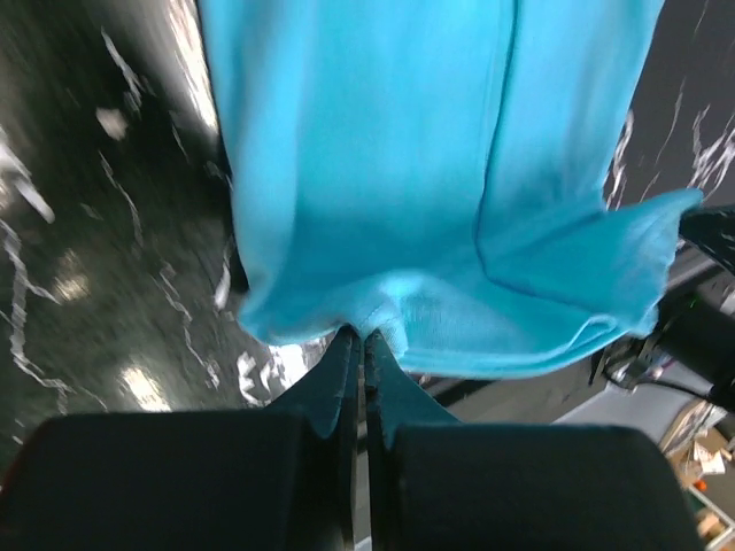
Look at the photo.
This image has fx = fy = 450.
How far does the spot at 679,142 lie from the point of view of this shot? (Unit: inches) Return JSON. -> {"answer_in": 11.3}
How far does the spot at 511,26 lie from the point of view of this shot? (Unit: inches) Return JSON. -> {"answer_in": 6.9}
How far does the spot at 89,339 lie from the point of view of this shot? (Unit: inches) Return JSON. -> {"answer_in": 6.5}
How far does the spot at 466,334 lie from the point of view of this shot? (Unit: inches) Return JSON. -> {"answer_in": 7.2}
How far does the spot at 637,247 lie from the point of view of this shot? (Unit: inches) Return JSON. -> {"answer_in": 7.7}
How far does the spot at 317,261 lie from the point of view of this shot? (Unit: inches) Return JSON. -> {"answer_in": 7.3}
